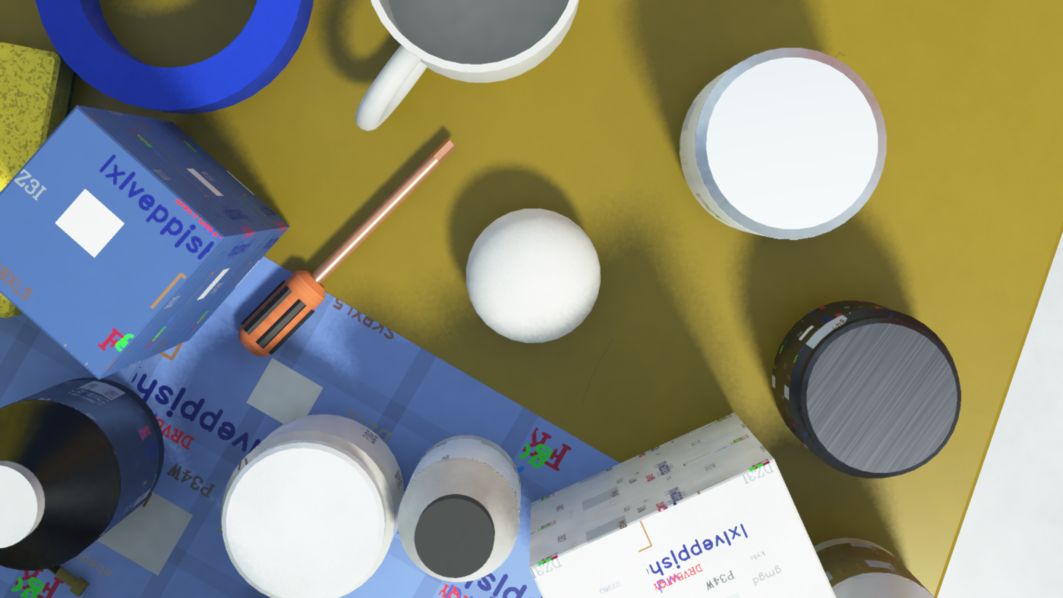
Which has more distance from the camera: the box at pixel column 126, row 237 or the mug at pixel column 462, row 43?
mug
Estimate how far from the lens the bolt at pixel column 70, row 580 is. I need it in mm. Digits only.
1015
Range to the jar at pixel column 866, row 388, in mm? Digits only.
921
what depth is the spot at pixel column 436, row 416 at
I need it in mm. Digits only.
1018
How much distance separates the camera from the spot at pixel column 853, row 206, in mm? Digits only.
904
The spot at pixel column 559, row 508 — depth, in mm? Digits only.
963
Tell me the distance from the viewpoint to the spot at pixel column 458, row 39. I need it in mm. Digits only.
1006
